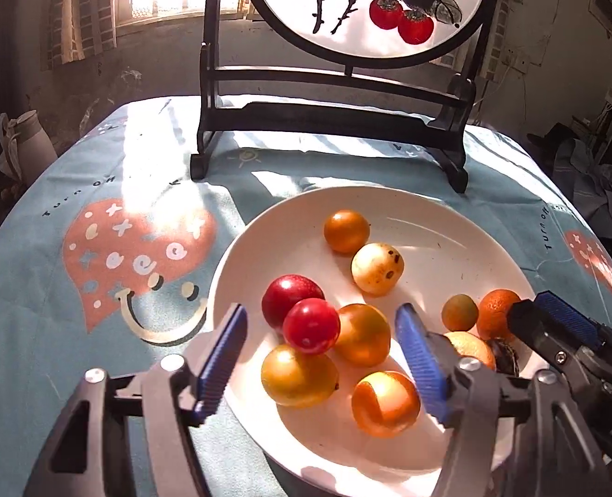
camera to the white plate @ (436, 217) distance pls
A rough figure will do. 255 millimetres
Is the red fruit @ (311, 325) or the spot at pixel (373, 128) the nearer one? The red fruit @ (311, 325)
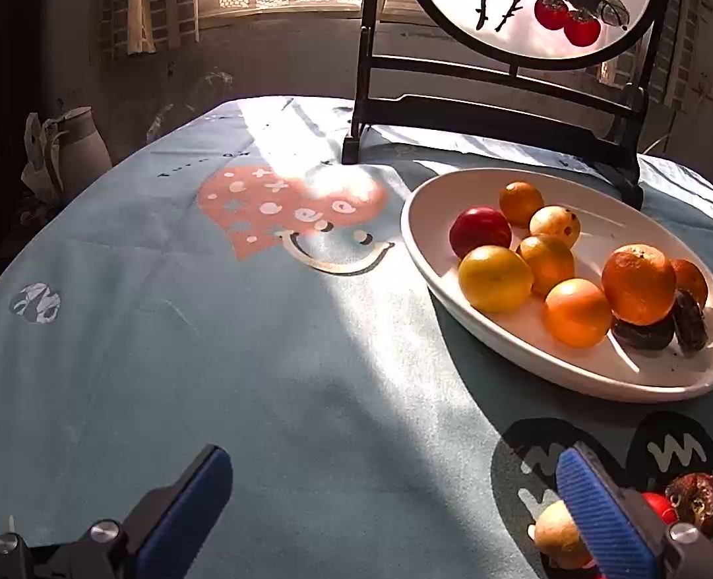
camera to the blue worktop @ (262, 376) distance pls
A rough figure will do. 188 millimetres
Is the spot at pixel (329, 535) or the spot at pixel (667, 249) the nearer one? The spot at pixel (329, 535)
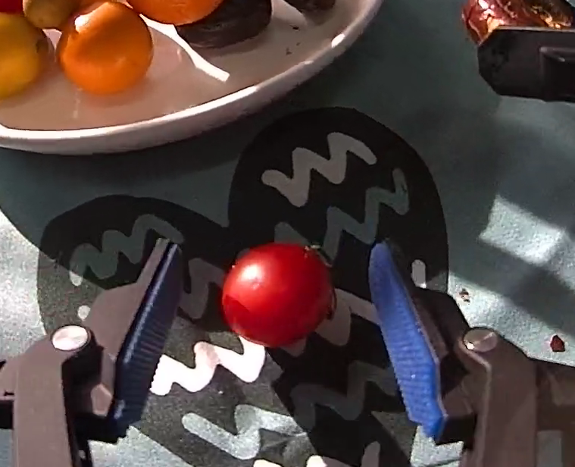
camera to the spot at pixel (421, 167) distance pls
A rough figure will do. 172 millimetres
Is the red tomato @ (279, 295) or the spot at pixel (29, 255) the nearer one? The red tomato @ (279, 295)
